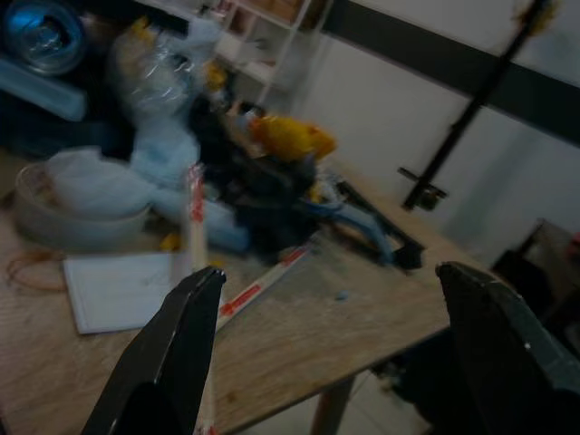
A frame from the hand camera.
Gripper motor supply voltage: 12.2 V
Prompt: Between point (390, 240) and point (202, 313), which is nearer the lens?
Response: point (202, 313)

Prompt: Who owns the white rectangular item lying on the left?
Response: The photo can't show who owns it, so I can't tell.

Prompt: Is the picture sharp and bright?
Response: No, it is dim and blurry.

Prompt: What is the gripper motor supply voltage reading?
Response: The gripper motor supply voltage reads 12.2 V.

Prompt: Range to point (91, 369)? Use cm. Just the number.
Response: 20.1

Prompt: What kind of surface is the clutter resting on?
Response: A wooden tabletop

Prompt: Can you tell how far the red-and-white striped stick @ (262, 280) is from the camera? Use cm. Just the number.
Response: 32.1

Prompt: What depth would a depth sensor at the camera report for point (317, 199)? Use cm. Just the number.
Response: 39.1

